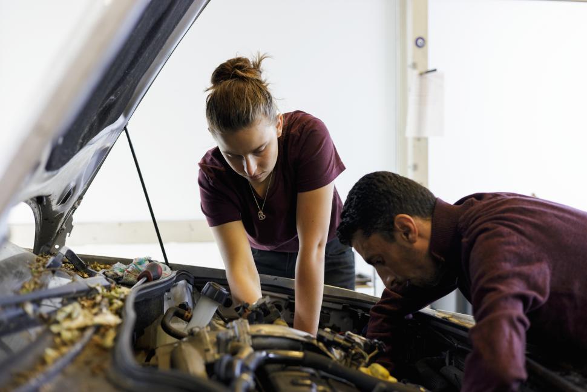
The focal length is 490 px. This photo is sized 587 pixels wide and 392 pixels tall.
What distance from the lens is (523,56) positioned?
3.79 m

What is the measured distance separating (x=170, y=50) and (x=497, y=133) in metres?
3.06

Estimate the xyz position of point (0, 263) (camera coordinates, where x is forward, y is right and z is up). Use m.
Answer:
(1.04, -0.63, -0.14)

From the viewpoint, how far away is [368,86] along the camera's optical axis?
3.73 metres

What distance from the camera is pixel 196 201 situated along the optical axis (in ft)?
12.2

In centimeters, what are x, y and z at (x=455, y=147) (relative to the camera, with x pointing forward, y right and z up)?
(375, 125, 37)

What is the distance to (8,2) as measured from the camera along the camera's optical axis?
10.9 ft

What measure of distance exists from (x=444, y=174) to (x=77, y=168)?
3.02 meters

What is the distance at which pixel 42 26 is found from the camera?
11.1 feet

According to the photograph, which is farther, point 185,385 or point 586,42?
point 586,42

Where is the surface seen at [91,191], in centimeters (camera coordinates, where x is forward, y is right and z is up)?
(363, -151, 3)

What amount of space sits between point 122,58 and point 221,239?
29.8 inches

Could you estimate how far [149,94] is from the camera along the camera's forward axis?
11.7 feet

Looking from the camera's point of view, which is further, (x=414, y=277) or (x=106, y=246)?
(x=106, y=246)

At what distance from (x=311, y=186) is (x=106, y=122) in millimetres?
624

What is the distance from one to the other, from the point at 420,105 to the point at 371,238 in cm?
253

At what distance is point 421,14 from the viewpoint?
11.5ft

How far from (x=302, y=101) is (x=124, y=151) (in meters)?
1.40

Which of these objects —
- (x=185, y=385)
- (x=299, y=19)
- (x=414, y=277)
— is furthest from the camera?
(x=299, y=19)

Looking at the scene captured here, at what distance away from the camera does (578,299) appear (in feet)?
3.33

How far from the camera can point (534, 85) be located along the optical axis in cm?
381

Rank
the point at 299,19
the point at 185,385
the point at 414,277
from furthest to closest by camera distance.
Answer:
the point at 299,19 > the point at 414,277 > the point at 185,385
